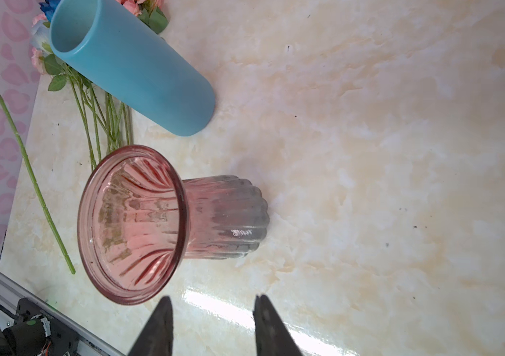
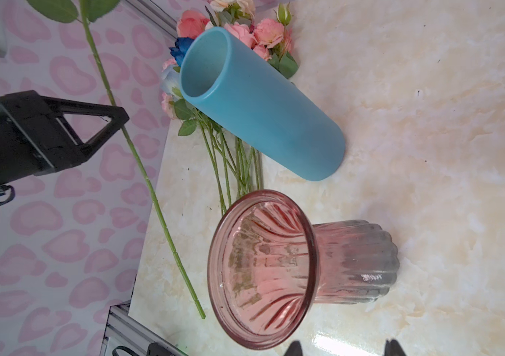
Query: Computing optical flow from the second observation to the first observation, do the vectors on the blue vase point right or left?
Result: left
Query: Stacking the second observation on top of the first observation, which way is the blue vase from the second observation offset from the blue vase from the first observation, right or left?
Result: right
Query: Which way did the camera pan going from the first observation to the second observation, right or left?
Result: left
